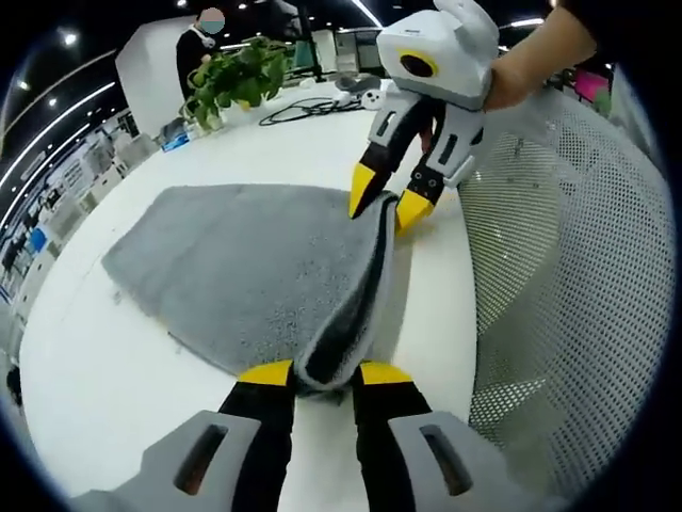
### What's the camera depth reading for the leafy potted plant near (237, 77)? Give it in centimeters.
44.5 centimetres

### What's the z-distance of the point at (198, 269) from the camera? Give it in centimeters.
17.8 centimetres

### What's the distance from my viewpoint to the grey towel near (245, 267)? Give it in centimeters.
17.6 centimetres

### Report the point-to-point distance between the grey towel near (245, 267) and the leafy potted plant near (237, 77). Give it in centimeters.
62.8 centimetres

